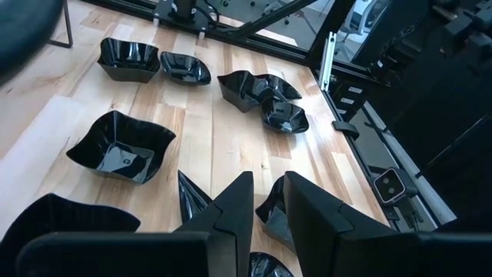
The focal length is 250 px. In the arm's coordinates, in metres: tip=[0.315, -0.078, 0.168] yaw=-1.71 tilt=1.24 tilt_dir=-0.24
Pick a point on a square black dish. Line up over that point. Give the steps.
Square black dish: pixel (121, 147)
Spot straight below the gripper: below the image
Gap right in the image ≈ -0.128 m
Gap up in the image ≈ 0.163 m
Image right, in the arm's axes = (cos(yaw), sin(yaw)) = (cos(-1.71), sin(-1.71)) = (-0.139, -0.990)
Image up, in the arm's axes = (-sin(yaw), cos(yaw)) = (0.990, -0.139)
Move = gap right · image right + gap up · image up = -0.128 · (-0.139, -0.990) + 0.163 · (0.990, -0.139) = (0.179, 0.104) m
Goal = tip + move = (0.315, -0.078) + (0.179, 0.104) = (0.494, 0.026) m
Length of the move = √(0.179² + 0.104²) = 0.207 m
Lined up already (within 0.02 m)? 0.207 ≥ 0.02, so no
